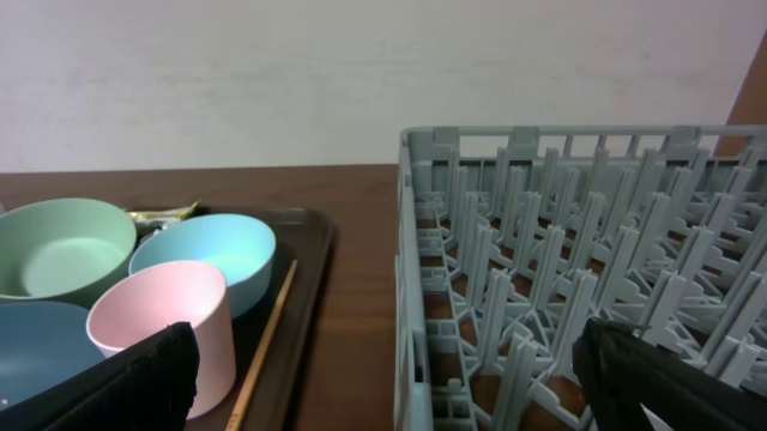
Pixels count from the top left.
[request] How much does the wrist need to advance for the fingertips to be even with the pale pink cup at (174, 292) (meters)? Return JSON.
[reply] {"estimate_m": 0.149}
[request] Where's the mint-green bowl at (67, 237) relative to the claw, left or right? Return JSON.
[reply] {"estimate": "left"}
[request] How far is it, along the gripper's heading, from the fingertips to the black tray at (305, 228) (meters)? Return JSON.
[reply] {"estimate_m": 0.336}
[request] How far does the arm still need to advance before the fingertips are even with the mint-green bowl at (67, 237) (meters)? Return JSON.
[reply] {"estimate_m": 0.265}
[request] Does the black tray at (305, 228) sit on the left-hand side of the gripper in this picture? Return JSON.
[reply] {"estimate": true}
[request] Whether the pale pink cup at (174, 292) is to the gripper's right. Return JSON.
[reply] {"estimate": false}
